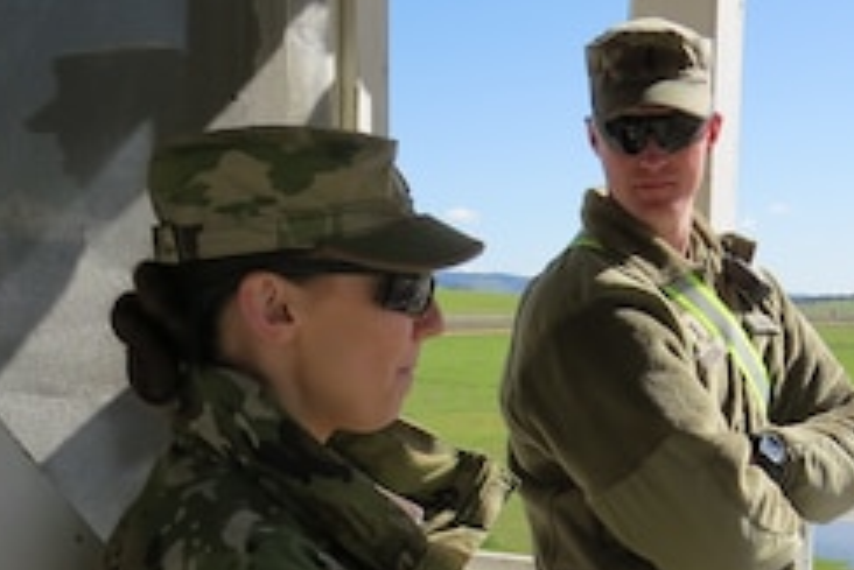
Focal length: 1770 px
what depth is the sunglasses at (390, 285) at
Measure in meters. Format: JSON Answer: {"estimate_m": 1.410}
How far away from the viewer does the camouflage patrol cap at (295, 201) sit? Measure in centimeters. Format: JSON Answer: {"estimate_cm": 137.7}
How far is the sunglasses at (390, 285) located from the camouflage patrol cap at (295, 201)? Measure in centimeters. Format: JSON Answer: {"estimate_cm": 9.9}
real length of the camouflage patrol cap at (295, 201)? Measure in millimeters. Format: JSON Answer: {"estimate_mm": 266}
